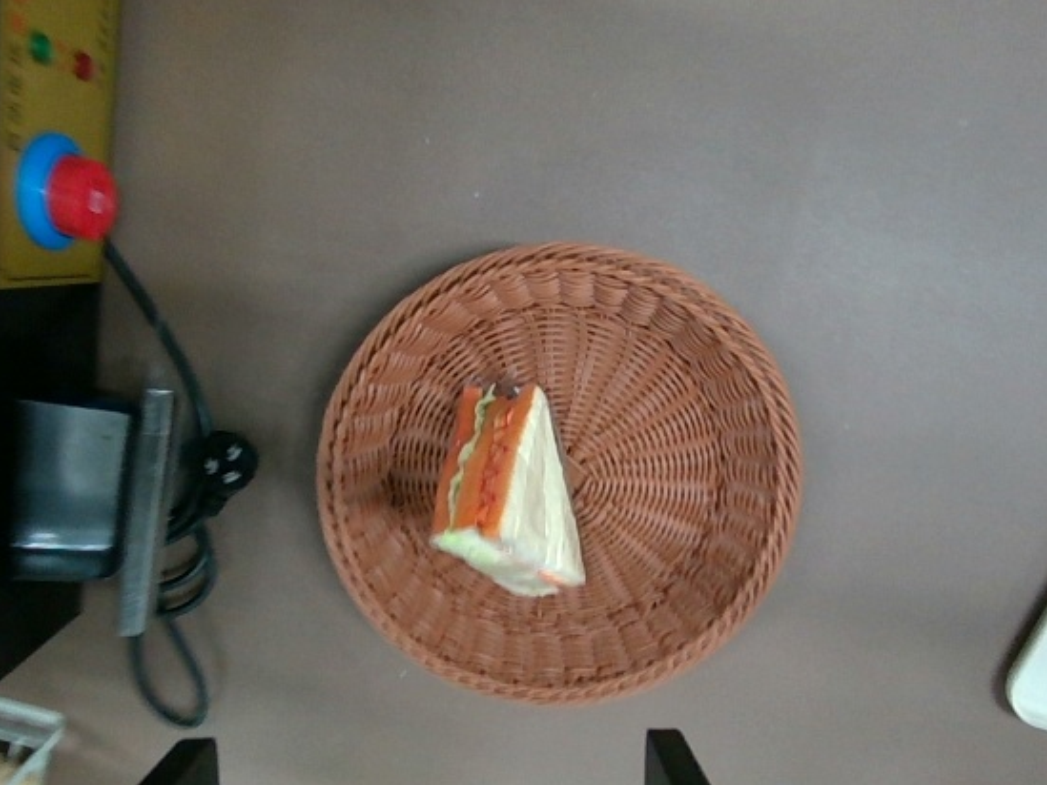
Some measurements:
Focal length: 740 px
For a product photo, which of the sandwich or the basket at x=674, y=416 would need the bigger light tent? The basket
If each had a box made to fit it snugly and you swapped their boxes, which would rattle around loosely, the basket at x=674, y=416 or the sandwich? The sandwich
